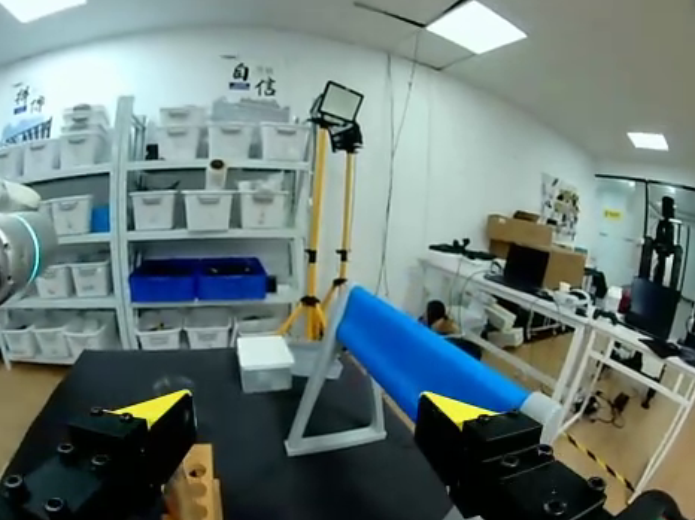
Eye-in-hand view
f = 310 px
Say the depth of the spot at pixel (197, 514).
about 0.20 metres
what is distance of the spot at pixel (281, 499) to the camera
about 0.31 metres
Depth reading at the spot at pixel (234, 91)?
about 2.06 metres
Distance of the spot at pixel (476, 191) from the lens?
about 3.10 metres
What is the direct line distance between the spot at pixel (234, 91) and the spot at pixel (476, 191)?
about 2.49 metres
Does the spot at pixel (254, 97) appear deeper in the image than the spot at pixel (498, 157)? Reply YES or NO.
NO
Depth to the spot at pixel (392, 35), please.
about 2.13 metres
From the spot at pixel (254, 97), how far is the spot at pixel (281, 499)?
about 2.48 metres
